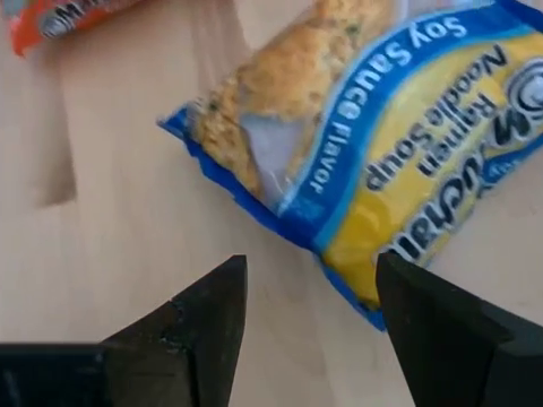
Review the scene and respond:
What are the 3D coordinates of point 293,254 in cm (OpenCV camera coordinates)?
(1.0, 2.3, 16.2)

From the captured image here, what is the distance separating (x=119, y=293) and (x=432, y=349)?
13.4cm

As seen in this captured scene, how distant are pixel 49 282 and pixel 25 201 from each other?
40 millimetres

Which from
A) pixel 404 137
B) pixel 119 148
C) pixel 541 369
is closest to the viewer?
pixel 541 369

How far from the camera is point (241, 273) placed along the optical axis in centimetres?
9.2

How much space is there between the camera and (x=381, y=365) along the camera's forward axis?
0.497 ft

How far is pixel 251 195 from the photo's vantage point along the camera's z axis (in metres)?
0.134

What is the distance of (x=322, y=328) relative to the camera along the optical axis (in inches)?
6.12

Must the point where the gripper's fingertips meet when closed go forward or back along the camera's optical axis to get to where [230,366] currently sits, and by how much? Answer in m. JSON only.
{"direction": "back", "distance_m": 0.025}

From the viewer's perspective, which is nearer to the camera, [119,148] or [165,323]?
[165,323]

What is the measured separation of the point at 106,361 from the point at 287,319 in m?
0.129

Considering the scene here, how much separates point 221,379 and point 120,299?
10.2 cm

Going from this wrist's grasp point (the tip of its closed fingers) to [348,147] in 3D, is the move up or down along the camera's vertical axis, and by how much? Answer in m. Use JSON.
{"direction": "up", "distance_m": 0.038}

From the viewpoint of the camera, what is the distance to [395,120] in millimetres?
126

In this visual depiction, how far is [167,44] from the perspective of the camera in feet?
0.603

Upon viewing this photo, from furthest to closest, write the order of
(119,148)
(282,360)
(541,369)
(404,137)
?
(119,148)
(282,360)
(404,137)
(541,369)

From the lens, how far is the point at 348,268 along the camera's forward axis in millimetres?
125

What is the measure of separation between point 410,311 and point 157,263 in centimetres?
11.5

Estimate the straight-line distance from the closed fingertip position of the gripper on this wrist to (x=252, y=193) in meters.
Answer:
0.038

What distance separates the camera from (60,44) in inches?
7.35

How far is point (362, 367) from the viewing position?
0.152 m

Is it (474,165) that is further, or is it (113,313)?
(113,313)

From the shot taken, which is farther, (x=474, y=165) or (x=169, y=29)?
(x=169, y=29)

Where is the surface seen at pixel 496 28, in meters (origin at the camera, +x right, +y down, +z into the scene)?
(0.084, -0.065, 0.135)

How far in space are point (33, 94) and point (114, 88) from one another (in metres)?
0.041

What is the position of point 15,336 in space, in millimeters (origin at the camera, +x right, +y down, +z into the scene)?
(-113, 59, 161)

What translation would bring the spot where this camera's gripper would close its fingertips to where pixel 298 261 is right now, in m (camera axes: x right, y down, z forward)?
(0.000, 0.007, 0.052)
